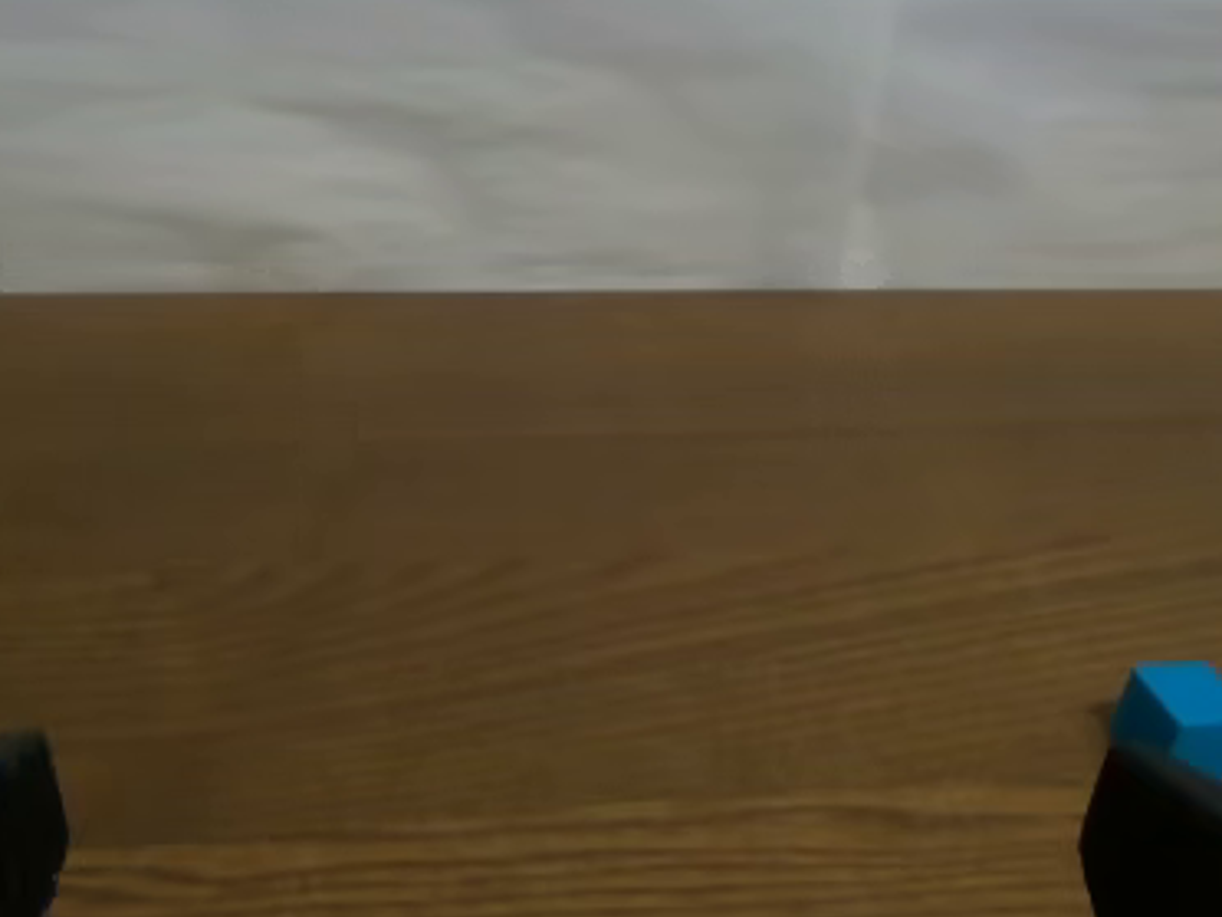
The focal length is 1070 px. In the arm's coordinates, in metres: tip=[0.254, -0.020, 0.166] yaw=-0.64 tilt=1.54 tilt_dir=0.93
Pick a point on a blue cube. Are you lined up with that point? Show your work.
Blue cube: at (1187, 718)
Going straight down, the gripper lands: below the image
Gap right in the image: about 0.185 m
Gap up in the image: about 0.182 m
Image right, in the arm's axes = (cos(yaw), sin(yaw)) = (cos(-0.64), sin(-0.64)) = (0.802, -0.597)
Image up, in the arm's axes = (-sin(yaw), cos(yaw)) = (0.597, 0.802)
Move = gap right * image right + gap up * image up = 0.185 * (0.802, -0.597) + 0.182 * (0.597, 0.802) = (0.257, 0.036) m
Target = tip + move = (0.254, -0.020) + (0.257, 0.036) = (0.511, 0.016) m
Length of the move = sqrt(0.257^2 + 0.036^2) = 0.260 m
Lined up (within 0.02 m)? 0.260 >= 0.02, so no
